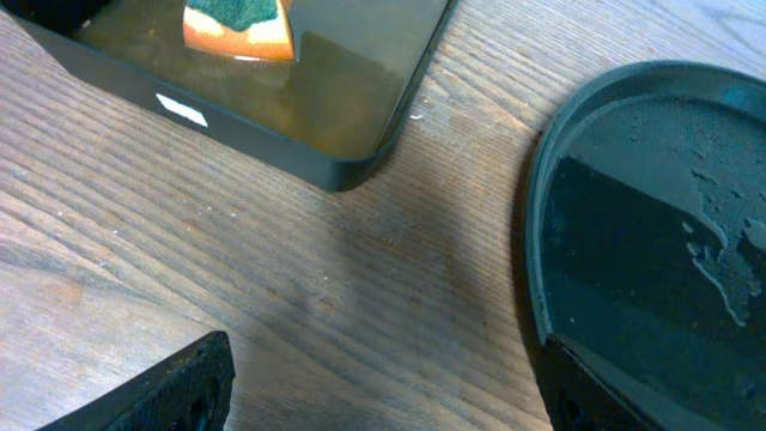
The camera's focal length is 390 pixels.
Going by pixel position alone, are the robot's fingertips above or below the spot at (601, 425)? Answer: above
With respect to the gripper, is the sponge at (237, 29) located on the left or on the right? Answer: left
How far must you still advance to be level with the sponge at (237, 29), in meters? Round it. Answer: 0.16 meters
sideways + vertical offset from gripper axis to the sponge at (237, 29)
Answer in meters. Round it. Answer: 0.08 meters left and 0.07 meters up
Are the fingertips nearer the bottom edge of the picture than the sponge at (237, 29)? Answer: yes
